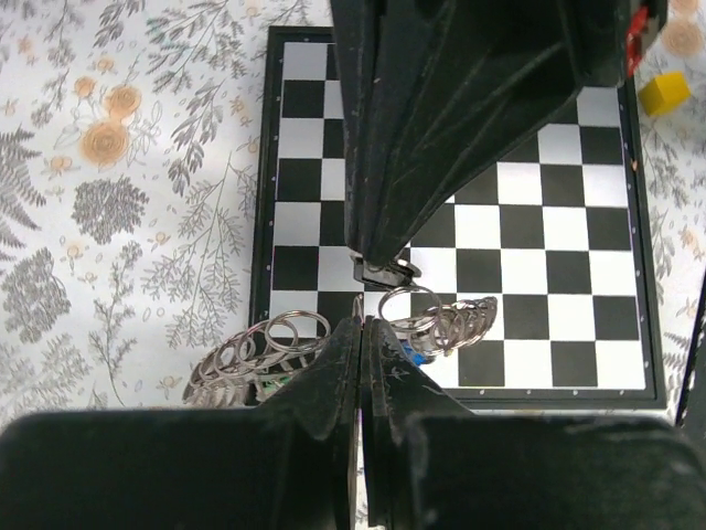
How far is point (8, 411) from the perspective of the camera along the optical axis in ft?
1.227

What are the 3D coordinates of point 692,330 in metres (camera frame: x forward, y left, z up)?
(0.372, -0.278, -0.054)

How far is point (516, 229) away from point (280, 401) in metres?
0.327

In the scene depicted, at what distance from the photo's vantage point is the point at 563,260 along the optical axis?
365 millimetres

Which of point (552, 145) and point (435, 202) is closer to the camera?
point (435, 202)

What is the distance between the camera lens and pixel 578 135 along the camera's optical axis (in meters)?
0.386

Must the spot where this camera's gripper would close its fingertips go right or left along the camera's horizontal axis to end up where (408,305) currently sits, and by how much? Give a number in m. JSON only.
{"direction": "right", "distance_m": 0.038}

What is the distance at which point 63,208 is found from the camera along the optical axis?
1.333 feet

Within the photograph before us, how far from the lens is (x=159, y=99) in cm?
42.5

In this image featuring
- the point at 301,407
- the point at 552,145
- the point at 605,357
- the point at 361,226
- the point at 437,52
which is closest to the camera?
the point at 301,407

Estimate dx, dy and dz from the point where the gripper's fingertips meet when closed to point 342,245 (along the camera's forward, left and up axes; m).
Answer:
(0.223, 0.013, 0.035)

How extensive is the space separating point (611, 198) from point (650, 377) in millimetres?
143

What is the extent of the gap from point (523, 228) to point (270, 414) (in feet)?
1.206

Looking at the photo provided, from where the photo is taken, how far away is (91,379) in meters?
0.377

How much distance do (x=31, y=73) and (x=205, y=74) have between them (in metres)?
0.155

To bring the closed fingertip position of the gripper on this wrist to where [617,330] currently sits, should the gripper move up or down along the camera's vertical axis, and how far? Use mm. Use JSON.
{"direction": "down", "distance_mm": 30}

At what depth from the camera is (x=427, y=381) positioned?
0.301 ft

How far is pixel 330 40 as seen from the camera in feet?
1.347

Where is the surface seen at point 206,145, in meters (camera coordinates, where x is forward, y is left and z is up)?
(0.415, 0.125, 0.103)

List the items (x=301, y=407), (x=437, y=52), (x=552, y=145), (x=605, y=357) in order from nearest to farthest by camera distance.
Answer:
(x=301, y=407) < (x=437, y=52) < (x=605, y=357) < (x=552, y=145)

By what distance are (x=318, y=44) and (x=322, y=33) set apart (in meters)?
0.012

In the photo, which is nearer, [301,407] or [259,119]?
[301,407]

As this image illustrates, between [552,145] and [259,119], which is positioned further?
[259,119]

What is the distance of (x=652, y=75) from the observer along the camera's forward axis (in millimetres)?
418

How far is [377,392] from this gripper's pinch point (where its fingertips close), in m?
0.064

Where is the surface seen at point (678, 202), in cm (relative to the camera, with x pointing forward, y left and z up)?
(39.5, -28.2, 5.4)

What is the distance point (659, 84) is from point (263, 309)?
1.245 ft
